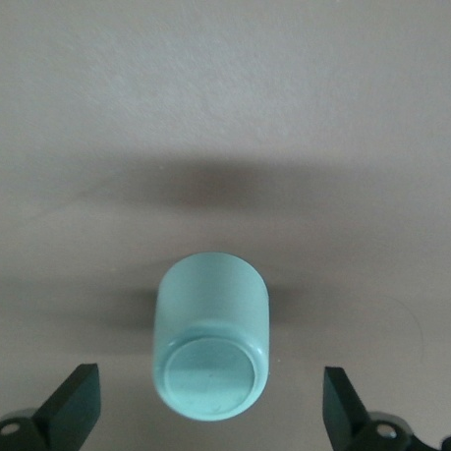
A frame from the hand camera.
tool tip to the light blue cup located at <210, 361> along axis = 1cm
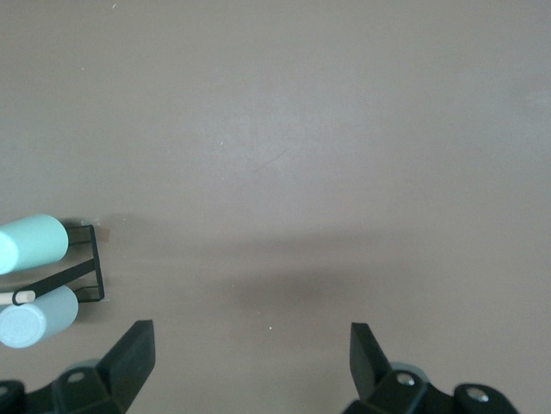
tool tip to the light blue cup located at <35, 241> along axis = 27cm
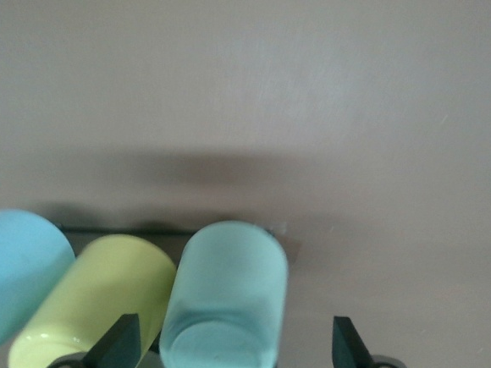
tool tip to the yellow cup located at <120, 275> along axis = 4cm
